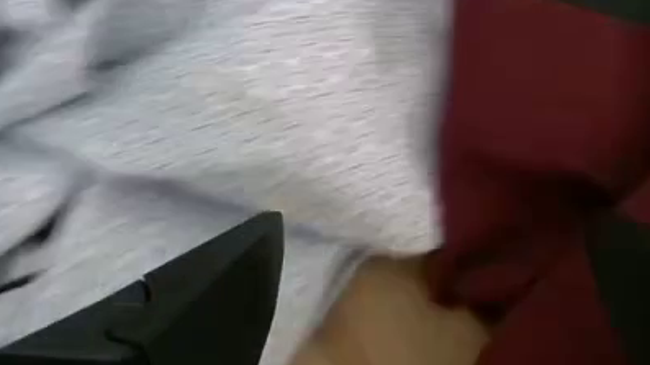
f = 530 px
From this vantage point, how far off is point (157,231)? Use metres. I'd say 0.144 m.
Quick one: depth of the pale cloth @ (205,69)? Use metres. Approximately 0.135 m.
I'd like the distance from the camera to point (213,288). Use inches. Estimated at 3.0 in.
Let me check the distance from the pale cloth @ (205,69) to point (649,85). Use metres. My estimate is 0.115 m.
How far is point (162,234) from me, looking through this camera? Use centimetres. I'd say 14.4 cm.
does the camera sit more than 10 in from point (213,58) No.
